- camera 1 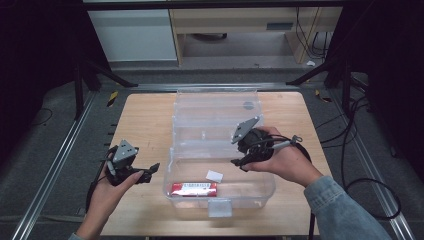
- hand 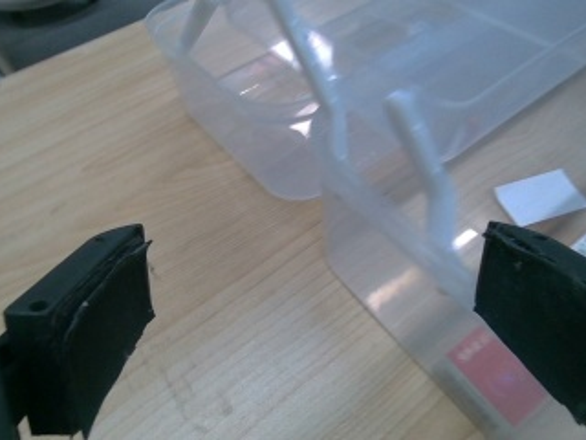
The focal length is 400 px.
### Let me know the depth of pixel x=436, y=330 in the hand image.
0.224 meters

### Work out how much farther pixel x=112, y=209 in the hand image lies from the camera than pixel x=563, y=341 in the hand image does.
0.207 meters

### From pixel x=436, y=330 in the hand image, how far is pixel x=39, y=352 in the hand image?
0.207 meters

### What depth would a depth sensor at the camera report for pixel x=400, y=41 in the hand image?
0.374 meters

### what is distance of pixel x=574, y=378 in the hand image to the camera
0.074 meters

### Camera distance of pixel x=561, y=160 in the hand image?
0.290 meters

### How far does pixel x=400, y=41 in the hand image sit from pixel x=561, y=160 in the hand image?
0.175 meters

